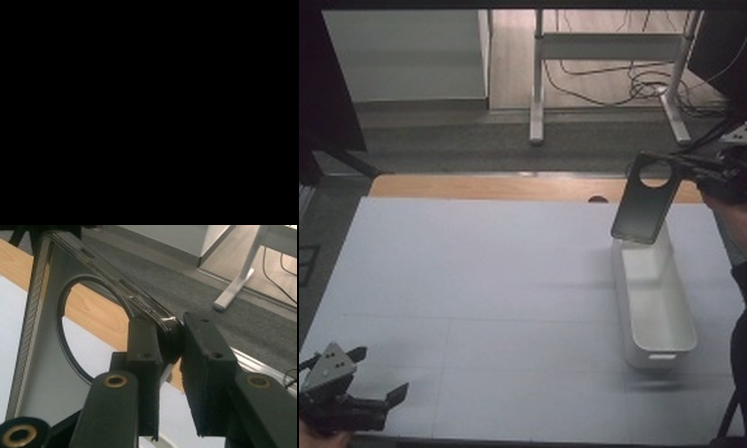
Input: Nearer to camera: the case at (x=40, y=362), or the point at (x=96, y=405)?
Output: the point at (x=96, y=405)
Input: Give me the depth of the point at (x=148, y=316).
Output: 9.4 centimetres
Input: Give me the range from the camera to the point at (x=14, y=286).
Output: 50.4 centimetres
